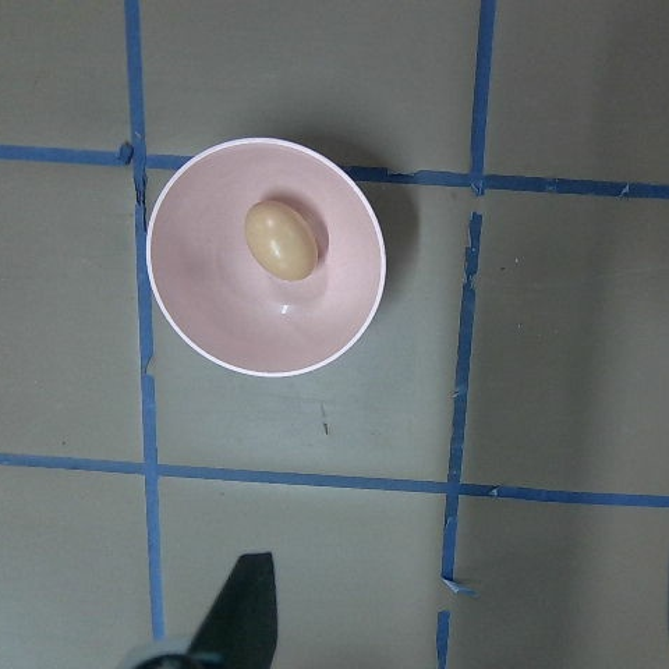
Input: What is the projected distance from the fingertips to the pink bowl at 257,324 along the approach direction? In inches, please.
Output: Approx. 11.5 inches.
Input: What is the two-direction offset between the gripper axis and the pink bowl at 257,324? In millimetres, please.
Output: Shift 124 millimetres left and 36 millimetres up.
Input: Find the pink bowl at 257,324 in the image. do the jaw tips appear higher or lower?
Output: The jaw tips are lower in the image.
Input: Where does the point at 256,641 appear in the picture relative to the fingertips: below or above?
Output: In the picture, the point at 256,641 is below the fingertips.
